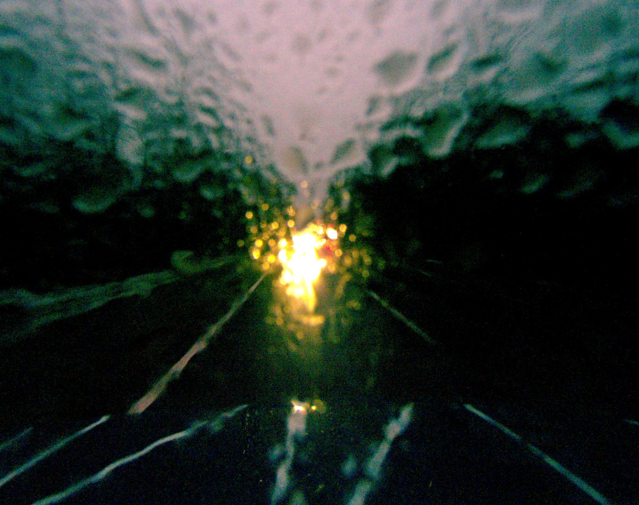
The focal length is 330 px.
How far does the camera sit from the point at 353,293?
955 cm

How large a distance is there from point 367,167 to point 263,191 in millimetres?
20537

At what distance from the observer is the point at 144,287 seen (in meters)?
12.3

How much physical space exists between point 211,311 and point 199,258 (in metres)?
21.3

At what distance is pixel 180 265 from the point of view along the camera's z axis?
2153 centimetres

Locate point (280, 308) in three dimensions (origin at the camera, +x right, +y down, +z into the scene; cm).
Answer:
(-95, 133, 779)

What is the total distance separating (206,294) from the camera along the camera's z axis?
1056 cm

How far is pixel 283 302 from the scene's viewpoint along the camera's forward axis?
328 inches

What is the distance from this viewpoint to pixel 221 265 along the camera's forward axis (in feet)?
69.1

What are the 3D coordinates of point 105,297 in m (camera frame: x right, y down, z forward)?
(-6.85, 1.44, 10.10)

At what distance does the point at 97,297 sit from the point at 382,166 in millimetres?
57200

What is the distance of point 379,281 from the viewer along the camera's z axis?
11996mm

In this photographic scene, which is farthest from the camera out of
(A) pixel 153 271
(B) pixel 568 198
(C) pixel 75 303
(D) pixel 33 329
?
(A) pixel 153 271

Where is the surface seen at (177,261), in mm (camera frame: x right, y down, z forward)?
(-9580, 584, 21358)

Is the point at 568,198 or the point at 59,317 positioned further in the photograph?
the point at 568,198

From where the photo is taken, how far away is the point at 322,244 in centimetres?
5382

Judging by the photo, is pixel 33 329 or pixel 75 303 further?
pixel 75 303

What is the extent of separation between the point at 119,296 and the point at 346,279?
25.6ft

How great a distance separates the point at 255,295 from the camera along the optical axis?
9521 millimetres

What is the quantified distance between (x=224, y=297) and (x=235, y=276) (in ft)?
18.7

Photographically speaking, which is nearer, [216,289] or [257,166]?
[216,289]

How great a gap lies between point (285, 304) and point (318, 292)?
1823 mm

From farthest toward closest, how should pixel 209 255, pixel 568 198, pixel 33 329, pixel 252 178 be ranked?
pixel 252 178 → pixel 209 255 → pixel 568 198 → pixel 33 329
